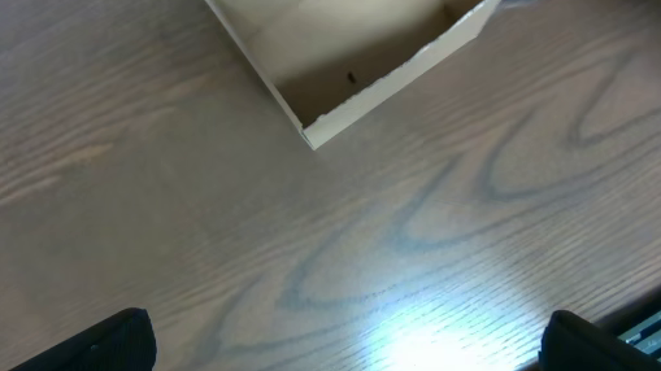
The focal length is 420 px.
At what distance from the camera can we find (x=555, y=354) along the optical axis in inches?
3.47

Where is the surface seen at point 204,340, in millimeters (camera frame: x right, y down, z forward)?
(-118, 146, 399)

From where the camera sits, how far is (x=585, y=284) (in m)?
0.38

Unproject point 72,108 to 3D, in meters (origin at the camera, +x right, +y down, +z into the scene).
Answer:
(-0.256, -0.077, 0.422)

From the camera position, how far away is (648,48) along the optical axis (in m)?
0.39

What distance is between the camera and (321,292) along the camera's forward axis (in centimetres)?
39.5

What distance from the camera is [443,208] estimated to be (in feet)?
1.29

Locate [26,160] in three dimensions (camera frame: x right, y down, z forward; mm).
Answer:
(-300, -25, 422)

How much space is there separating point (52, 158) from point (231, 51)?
0.21 meters

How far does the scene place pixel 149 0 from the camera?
0.42 meters

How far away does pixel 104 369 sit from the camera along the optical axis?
7.9 centimetres

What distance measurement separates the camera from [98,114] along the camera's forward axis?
0.42m

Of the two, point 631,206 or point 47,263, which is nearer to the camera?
point 631,206

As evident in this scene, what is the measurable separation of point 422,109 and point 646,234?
0.777 ft

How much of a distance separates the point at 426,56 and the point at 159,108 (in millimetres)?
261

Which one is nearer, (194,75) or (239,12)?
(239,12)

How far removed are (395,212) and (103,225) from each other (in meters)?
0.28

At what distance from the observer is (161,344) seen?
0.40 m

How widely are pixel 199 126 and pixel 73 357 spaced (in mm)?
362

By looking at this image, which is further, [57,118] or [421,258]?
[57,118]

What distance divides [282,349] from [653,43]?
1.498 ft
